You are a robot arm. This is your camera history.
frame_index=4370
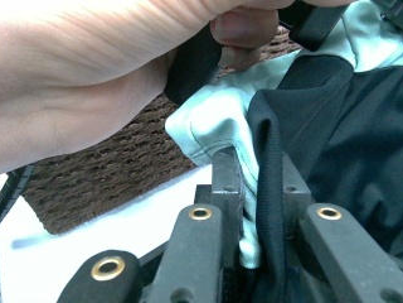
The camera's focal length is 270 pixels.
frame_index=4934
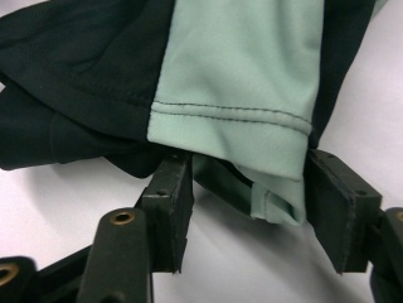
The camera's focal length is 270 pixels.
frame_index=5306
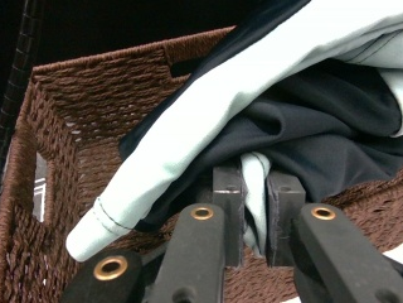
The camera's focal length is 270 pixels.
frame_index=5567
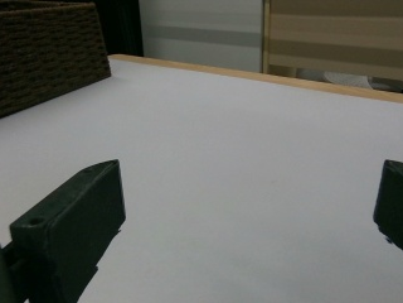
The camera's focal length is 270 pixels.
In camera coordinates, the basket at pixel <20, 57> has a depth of 15 inches.
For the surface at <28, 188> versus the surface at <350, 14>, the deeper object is the surface at <350, 14>.
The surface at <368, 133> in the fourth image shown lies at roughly 11 inches from the camera.
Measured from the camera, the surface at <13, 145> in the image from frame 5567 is 13 inches away.
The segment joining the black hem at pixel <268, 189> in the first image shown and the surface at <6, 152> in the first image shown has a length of 4 inches.
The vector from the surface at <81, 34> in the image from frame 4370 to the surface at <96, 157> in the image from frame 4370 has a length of 6 inches.
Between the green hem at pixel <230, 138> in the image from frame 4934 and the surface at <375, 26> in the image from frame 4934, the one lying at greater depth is the surface at <375, 26> in the image from frame 4934.
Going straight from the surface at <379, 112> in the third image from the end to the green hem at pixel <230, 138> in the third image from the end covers 4 inches.
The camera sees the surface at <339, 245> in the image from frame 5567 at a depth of 7 inches.
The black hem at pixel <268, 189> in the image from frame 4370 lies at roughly 3 inches from the camera.
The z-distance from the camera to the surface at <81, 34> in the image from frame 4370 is 3 inches.
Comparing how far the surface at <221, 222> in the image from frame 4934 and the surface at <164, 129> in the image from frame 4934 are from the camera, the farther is the surface at <221, 222> in the image from frame 4934.
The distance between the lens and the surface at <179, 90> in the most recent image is 17 inches.
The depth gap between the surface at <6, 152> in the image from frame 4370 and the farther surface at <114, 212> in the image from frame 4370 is 6 inches.
